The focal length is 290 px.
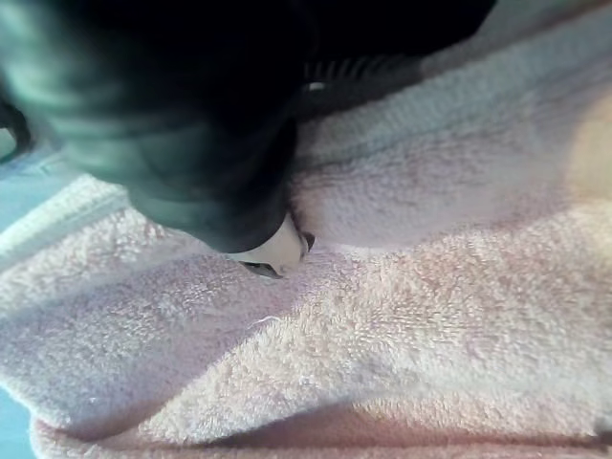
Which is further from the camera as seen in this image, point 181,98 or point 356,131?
point 356,131

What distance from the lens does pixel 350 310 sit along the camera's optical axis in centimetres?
10.6

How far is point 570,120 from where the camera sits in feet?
0.303

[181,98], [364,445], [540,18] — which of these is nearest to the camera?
[181,98]

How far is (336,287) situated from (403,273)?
24 mm

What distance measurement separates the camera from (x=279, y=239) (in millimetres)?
83

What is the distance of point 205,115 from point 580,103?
117 millimetres

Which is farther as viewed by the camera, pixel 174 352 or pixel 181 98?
pixel 174 352

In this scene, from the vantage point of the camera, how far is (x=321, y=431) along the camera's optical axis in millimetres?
113

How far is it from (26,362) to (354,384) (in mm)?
123

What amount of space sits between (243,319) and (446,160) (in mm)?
90

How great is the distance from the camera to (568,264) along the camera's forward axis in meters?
0.097

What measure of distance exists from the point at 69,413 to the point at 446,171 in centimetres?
16.6

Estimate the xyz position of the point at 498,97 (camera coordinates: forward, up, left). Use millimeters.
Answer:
(90, 44, -62)

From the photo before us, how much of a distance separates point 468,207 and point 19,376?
6.85 inches

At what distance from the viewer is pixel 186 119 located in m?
0.051

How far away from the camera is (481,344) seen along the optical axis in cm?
9.7

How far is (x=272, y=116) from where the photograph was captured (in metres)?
0.064

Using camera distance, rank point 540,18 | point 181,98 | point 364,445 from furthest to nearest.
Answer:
point 364,445 → point 540,18 → point 181,98

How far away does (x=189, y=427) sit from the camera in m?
0.115

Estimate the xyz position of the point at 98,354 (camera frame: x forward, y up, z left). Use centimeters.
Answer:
(10.9, -4.4, 7.6)

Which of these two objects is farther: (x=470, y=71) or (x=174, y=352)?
(x=174, y=352)

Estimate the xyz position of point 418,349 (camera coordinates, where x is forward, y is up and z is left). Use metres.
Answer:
(0.100, -0.038, -0.041)
